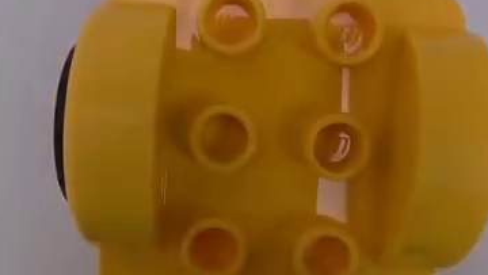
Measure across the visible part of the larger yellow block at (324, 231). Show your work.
Real size ≈ 5.6 cm
Endpoints: (78, 226), (478, 235)
Size in the image = √((478 - 78)² + (235 - 226)²) = 400 px
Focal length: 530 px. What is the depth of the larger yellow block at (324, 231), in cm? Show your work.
Depth = focal length · real size / size in the image = 530 · 5.6 / 400 = 7.4 cm
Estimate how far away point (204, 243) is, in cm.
7.9
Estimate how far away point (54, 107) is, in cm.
11.1
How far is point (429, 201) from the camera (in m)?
0.072
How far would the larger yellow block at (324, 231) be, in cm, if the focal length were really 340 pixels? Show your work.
Depth = focal length · real size / size in the image = 340 · 5.6 / 400 = 4.8 cm
